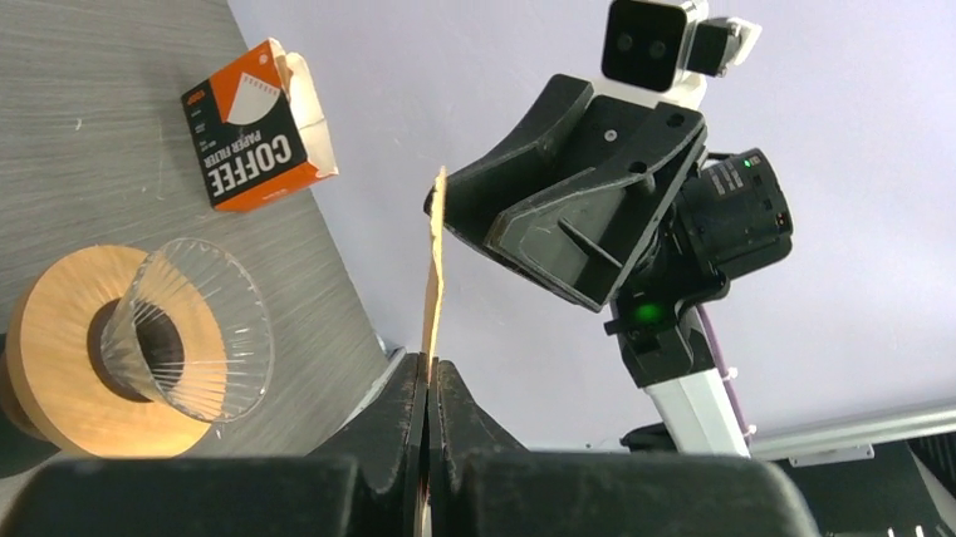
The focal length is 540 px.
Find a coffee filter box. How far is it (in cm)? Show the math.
Location: (258, 126)
Opposite edges: (233, 60), (280, 197)
Apparent span = √((280 − 233)² + (197 − 60)²) = 145 px
True span ≈ 14.6 cm
Distance = focal length × true span ÷ apparent span = 540 × 14.6 ÷ 145 = 54.4 cm
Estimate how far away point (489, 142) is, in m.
0.756
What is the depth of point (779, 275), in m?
0.719
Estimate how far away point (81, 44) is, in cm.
49.1
